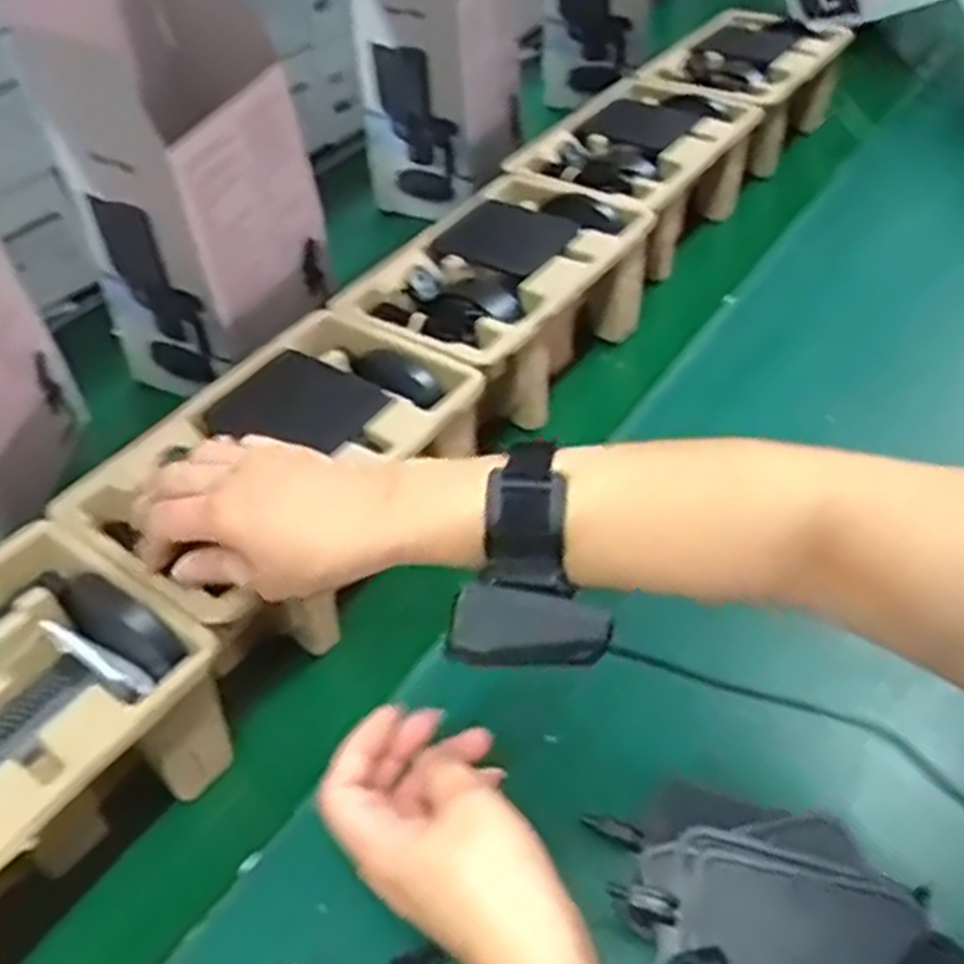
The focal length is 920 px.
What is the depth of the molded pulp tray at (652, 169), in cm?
86.5
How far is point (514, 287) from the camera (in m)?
0.67
